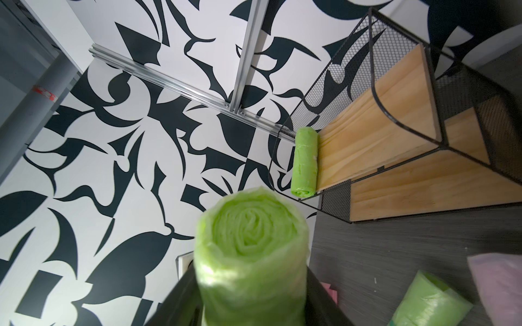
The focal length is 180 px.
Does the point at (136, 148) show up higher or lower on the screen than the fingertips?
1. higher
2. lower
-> 1. higher
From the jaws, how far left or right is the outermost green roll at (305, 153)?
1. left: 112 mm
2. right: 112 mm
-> 2. right: 112 mm
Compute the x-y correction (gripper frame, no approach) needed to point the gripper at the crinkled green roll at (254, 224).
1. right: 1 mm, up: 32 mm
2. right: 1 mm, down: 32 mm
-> 1. right: 1 mm, up: 32 mm
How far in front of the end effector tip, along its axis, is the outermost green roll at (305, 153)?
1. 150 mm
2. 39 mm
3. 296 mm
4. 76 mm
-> 3. 296 mm
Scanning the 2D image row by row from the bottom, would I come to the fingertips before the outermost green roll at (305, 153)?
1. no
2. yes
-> 2. yes
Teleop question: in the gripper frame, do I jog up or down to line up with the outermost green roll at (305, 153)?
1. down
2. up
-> 1. down
